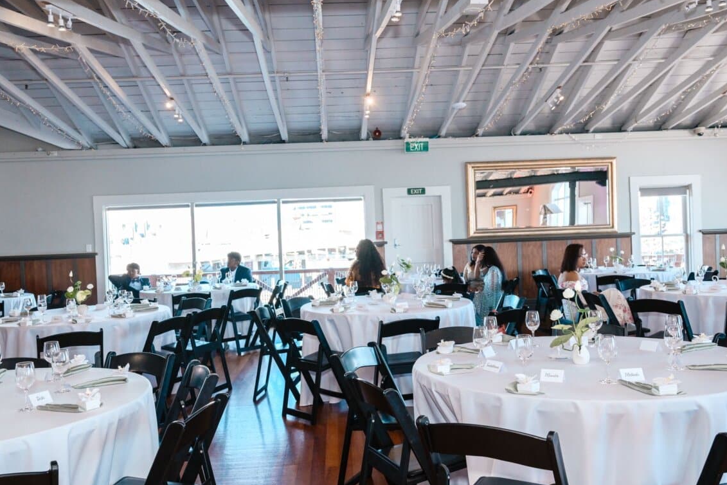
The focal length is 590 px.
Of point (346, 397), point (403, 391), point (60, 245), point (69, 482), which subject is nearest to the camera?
point (69, 482)

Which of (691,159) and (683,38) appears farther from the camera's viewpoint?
(691,159)

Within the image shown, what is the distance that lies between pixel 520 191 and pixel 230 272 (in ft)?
18.3

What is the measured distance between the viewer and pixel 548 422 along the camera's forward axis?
2297 millimetres

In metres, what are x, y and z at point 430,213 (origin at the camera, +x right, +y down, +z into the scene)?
(1.29, -0.55, 11.33)

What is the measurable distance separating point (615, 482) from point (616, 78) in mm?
8600

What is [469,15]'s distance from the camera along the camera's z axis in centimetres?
754

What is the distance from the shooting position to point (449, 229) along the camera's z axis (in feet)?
36.8

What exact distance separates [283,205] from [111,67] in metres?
3.80

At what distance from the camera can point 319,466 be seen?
3890 mm

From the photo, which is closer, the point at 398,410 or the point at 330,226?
the point at 398,410

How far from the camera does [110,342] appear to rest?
5227mm

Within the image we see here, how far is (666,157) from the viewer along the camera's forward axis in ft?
37.4

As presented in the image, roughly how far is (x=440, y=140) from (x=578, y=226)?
3112mm

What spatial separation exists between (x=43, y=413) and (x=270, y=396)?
343cm

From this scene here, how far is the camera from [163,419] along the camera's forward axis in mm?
3347

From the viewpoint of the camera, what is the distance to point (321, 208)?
37.3ft

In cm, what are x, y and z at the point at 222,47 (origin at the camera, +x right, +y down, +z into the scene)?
(-194, -267, 822)

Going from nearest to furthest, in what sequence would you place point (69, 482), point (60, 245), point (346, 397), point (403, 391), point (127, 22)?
point (69, 482), point (346, 397), point (403, 391), point (127, 22), point (60, 245)

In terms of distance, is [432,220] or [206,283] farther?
[432,220]

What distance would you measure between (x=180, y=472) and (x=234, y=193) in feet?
25.3

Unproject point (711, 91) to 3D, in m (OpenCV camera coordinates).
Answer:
(5.94, -2.57, 10.26)

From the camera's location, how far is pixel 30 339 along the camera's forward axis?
5.06m
